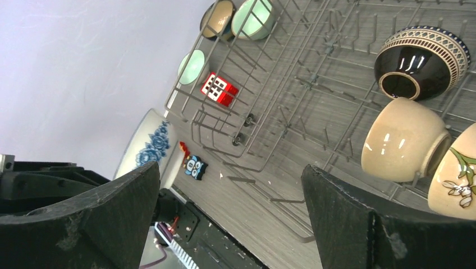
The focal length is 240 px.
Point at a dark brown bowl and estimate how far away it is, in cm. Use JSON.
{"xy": [424, 58], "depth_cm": 30.8}
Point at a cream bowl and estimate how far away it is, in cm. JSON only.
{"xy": [407, 143], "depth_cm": 27.9}
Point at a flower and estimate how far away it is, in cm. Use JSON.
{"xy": [458, 190], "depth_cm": 24.4}
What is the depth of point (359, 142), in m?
0.434
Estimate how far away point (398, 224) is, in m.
0.062
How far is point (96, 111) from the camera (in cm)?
73.6
